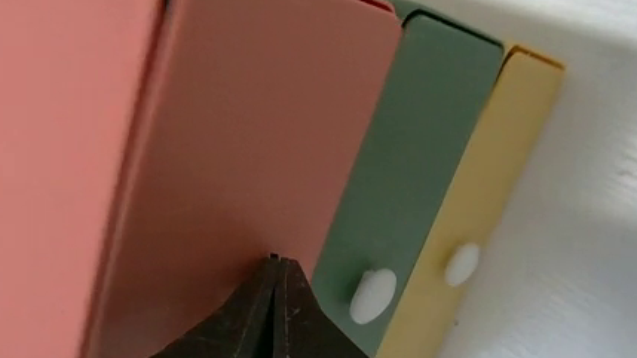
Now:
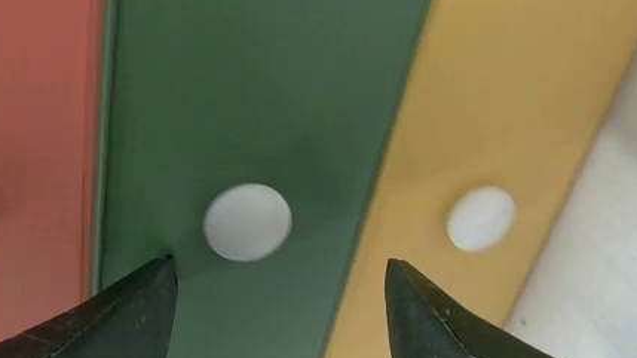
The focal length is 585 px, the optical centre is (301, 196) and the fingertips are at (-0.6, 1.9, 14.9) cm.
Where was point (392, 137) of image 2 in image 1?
[438, 221]
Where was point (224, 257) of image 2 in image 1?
[352, 324]
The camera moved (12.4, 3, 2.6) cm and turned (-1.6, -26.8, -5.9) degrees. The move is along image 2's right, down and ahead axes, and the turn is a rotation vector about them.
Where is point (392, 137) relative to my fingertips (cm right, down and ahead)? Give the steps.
Match in image 1: (438, 221)
Lens distortion: small
Corrected for the turn = (438, 221) rotated by (1.6, 26.8, 5.9) degrees = (787, 243)
Shift in x = 787 − 392 = 395 px
Pixels from centre = 787 − 301 = 486 px
Depth = (focal length × move right − pixels from centre × move ahead) ÷ shift = (585 × 12.4 − 486 × 2.6) ÷ 395 = (7254 − 1263.6) ÷ 395 = 5990.4 ÷ 395 = 15.2 cm
Right of the camera = (x − centre x) × depth ÷ focal length = (392 − 301) × 15.2 ÷ 585 = 2.4 cm
Down from the camera = (y − centre y) × depth ÷ focal length = (137 − 196) × 15.2 ÷ 585 = -1.5 cm
From the fingertips = (right, down, depth) − fingertips = (2.4, -1.5, 15.2) − (-0.6, 1.9, 14.9) = (3.0, -3.4, 0.3) cm
Is that point where the fingertips would close? no
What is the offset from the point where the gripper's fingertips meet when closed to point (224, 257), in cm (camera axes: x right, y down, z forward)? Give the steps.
Match in image 1: (352, 324)
Lens distortion: small
Corrected for the turn = (352, 324) rotated by (1.6, 26.8, 5.9) degrees = (645, 347)
Shift in x = 645 − 224 = 421 px
Pixels from centre = 645 − 301 = 344 px
Depth = (focal length × move right − pixels from centre × move ahead) ÷ shift = (585 × 12.4 − 344 × 2.6) ÷ 421 = (7254 − 894.4) ÷ 421 = 6359.6 ÷ 421 = 15.1 cm
Right of the camera = (x − centre x) × depth ÷ focal length = (224 − 301) × 15.1 ÷ 585 = -2.0 cm
Down from the camera = (y − centre y) × depth ÷ focal length = (257 − 196) × 15.1 ÷ 585 = 1.6 cm
From the fingertips = (right, down, depth) − fingertips = (-2.0, 1.6, 15.1) − (-0.6, 1.9, 14.9) = (-1.4, -0.3, 0.2) cm
Is that point where the fingertips would close? yes
